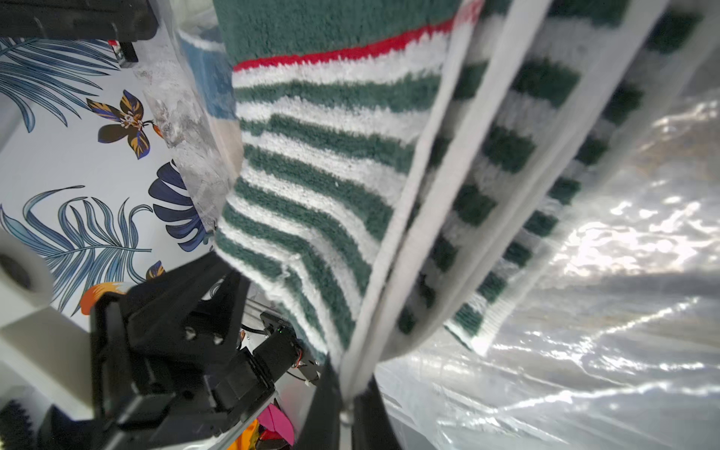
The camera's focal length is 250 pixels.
pixel (x=132, y=203) camera range - 56.5 cm.
nearest to cam (pixel (x=94, y=178)|pixel (x=582, y=379)) - Pixel (x=582, y=379).
lens-to-pixel (x=630, y=274) distance - 12.7 cm.
depth at pixel (x=214, y=159) - 40.0 cm.
pixel (x=81, y=150) depth - 51.3 cm.
